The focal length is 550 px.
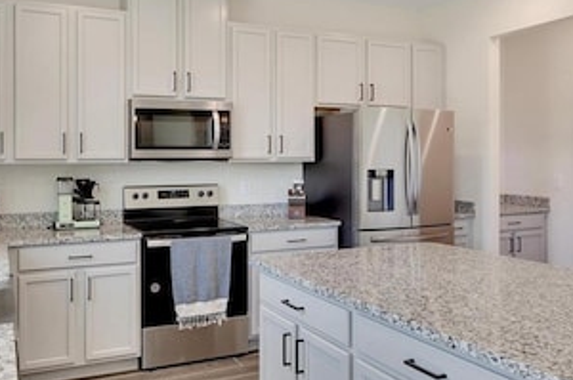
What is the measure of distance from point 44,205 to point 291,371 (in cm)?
226

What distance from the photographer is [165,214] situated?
3.96 m

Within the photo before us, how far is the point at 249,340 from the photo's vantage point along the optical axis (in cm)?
378

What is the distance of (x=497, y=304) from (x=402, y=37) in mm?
3692

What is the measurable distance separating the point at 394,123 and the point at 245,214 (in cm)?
134

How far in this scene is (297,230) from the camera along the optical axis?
3.89 meters

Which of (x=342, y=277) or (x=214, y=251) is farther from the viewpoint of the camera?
(x=214, y=251)

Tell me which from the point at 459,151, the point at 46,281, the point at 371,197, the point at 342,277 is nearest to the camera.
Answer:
the point at 342,277

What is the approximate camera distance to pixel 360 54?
441 cm

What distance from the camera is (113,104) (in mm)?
3532

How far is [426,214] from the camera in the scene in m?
4.23

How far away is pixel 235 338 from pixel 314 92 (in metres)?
1.92

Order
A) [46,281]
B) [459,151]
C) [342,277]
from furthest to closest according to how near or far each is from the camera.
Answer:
[459,151], [46,281], [342,277]

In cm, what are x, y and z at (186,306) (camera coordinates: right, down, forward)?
(-65, 74, 348)

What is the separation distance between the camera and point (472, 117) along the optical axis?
4.59 meters

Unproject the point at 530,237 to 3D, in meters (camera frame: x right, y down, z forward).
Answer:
(2.32, 0.45, 5.47)

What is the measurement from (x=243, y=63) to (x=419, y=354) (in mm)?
2826

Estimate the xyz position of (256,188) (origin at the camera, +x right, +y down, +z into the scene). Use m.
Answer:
(-0.25, -0.02, 4.41)

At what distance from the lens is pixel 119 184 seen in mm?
3865

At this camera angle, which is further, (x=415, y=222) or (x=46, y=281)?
(x=415, y=222)

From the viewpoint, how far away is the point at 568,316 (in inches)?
64.8

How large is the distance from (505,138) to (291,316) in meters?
4.35

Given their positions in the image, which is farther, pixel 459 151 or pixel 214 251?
pixel 459 151
